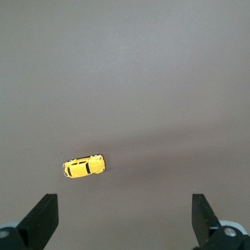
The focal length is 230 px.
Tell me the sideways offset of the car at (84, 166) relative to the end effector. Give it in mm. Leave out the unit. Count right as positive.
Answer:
-132
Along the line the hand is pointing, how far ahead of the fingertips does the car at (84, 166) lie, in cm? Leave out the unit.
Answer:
40.6
